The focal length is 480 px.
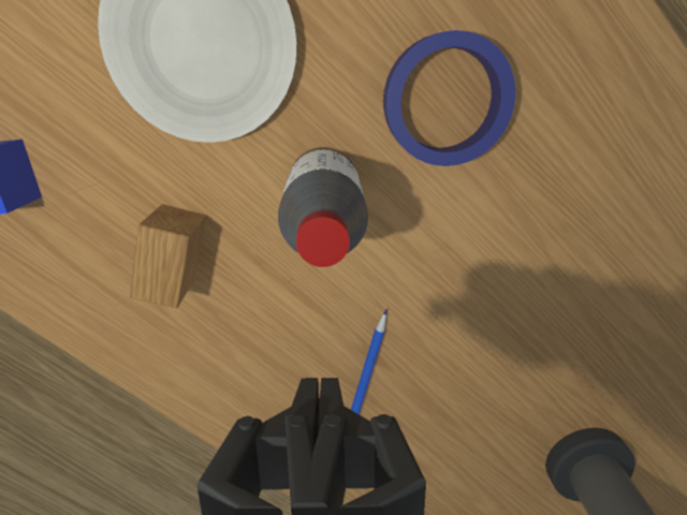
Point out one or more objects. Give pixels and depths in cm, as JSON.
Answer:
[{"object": "pen", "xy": [369, 365], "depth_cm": 46.4}, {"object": "plate", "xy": [200, 62], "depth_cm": 36.2}, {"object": "bottle", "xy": [323, 207], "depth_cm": 28.0}]

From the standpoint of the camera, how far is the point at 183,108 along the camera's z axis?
0.37 meters

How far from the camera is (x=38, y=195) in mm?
395

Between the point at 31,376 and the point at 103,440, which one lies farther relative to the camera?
the point at 103,440

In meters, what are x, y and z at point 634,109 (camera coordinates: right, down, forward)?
(0.238, -0.121, 0.391)

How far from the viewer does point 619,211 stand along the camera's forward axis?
1.391 ft

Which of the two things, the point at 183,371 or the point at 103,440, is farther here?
the point at 103,440

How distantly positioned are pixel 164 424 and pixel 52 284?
1180mm

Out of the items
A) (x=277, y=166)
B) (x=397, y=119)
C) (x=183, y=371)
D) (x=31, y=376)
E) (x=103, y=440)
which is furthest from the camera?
(x=103, y=440)

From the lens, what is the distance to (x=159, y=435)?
1.48 m

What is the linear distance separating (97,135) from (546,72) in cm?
36.2

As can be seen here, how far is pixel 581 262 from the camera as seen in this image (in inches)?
17.38

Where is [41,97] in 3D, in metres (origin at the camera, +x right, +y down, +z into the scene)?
(-0.235, -0.125, 0.371)

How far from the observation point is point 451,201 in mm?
415

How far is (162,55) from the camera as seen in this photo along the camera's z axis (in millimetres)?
360

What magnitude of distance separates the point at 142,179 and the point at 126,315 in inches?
5.25

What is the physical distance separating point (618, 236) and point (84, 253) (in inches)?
18.83

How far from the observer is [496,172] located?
0.41 meters
